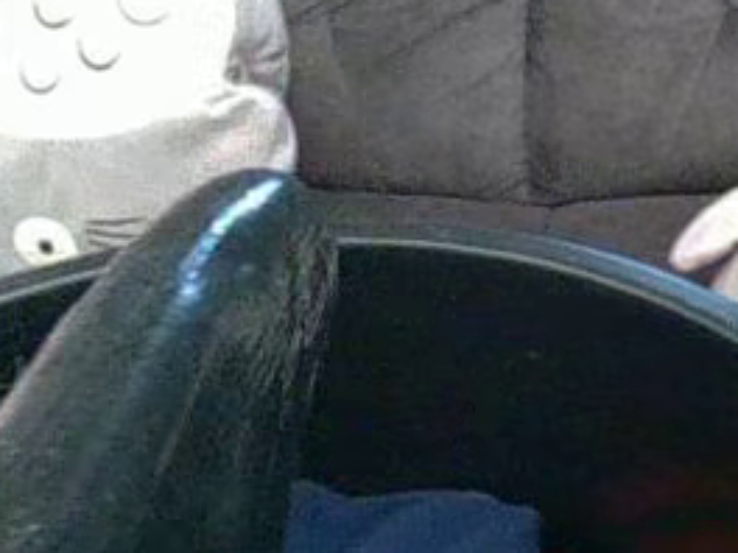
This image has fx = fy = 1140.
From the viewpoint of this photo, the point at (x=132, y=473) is 65 mm away.
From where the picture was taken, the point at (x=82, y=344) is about 74 mm away.
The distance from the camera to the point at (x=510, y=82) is 854 mm.
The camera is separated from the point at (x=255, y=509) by 78 mm.
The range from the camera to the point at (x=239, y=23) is 716 mm.
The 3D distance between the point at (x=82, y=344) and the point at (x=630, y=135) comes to 786 mm.
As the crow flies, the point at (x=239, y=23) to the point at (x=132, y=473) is 674 mm.
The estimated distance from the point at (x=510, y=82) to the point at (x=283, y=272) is 787 mm.
